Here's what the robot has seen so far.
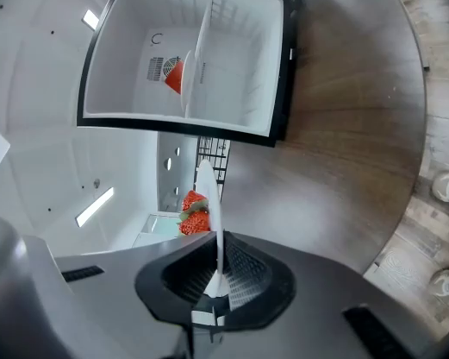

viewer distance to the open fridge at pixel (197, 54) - 0.21m
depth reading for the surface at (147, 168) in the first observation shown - 3.44m
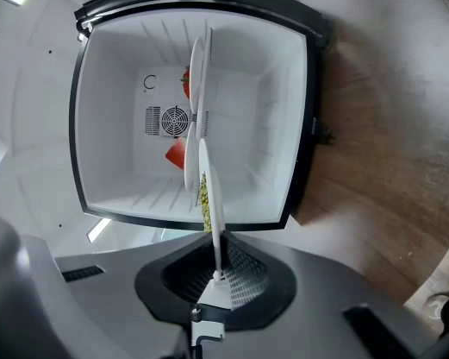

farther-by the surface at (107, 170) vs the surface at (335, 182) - 0.08m
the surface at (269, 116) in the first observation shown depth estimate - 0.25m
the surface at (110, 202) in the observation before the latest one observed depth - 3.00m
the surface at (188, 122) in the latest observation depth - 0.37m
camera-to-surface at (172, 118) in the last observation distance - 0.36m
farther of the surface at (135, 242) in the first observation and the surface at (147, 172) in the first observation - the surface at (147, 172) in the first observation
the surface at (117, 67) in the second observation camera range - 0.20m
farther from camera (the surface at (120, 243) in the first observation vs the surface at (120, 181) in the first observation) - the surface at (120, 181) in the first observation
